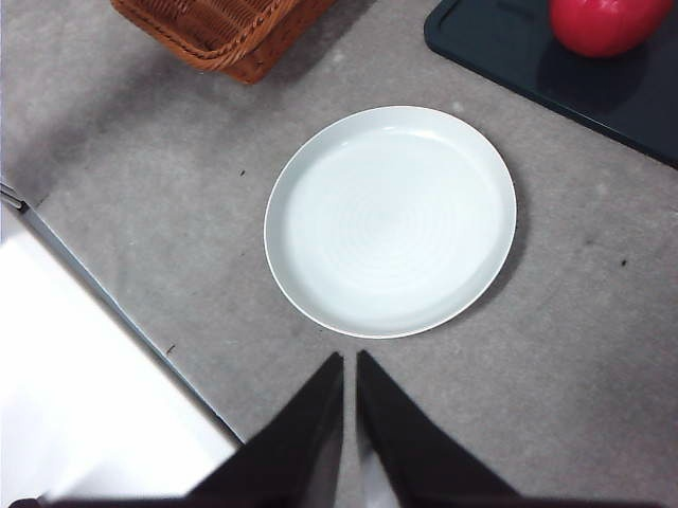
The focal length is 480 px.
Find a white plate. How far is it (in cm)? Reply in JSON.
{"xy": [389, 224], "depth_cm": 36.1}
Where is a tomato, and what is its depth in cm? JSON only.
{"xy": [596, 29], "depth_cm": 32.2}
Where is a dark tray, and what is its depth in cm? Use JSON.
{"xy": [622, 95], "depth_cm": 34.7}
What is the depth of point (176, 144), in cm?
44.9
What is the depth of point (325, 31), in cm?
45.0
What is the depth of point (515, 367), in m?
0.31
